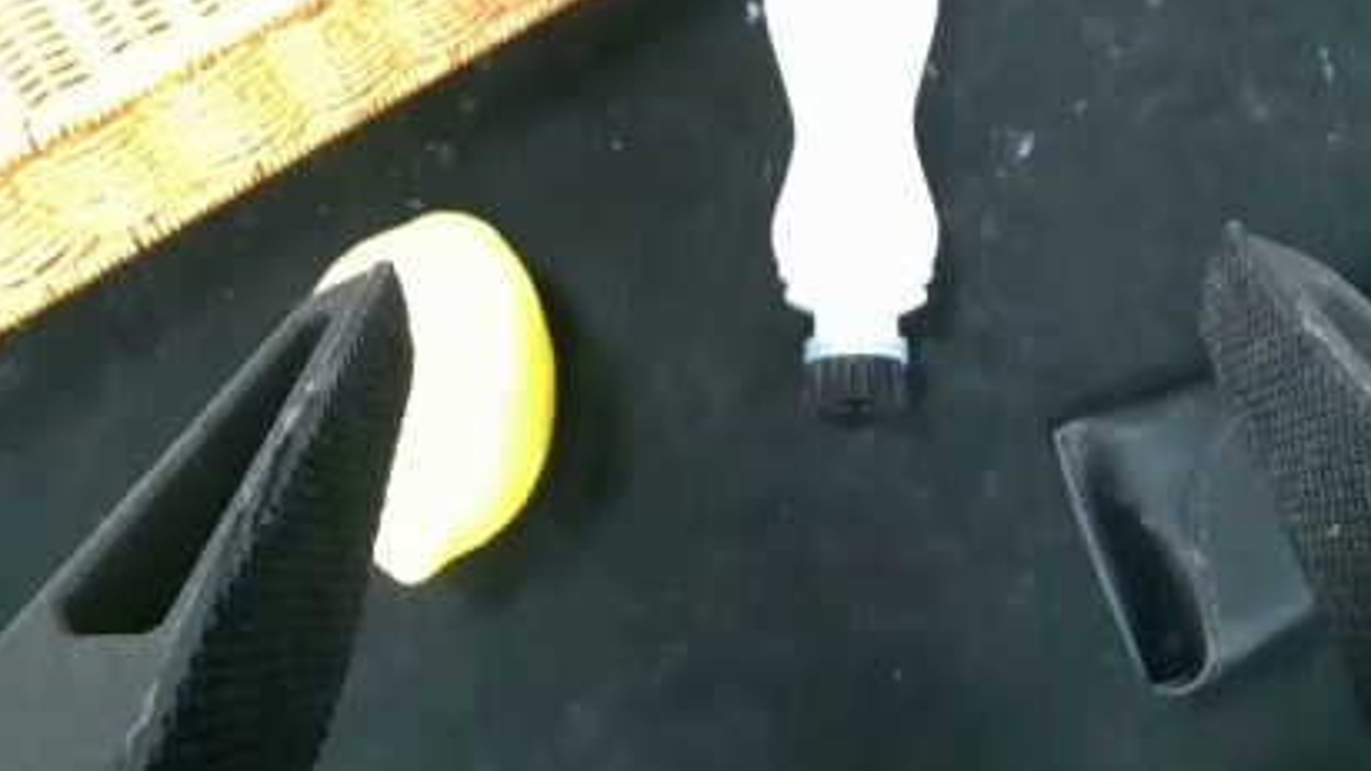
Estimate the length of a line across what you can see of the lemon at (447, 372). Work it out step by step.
Physical size ≈ 8.0 cm
Edge pixels: (416, 222), (483, 542)
Size in the image = √((483 - 416)² + (542 - 222)²) = 327 px
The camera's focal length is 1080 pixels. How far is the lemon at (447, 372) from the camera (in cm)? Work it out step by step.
Depth = focal length · physical size / size in the image = 1080 · 8.0 / 327 = 26.4 cm
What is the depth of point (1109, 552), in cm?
28.6
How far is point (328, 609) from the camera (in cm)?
9.5
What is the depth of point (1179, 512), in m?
0.266
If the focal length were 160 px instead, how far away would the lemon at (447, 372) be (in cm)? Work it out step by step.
Depth = focal length · physical size / size in the image = 160 · 8.0 / 327 = 3.9 cm
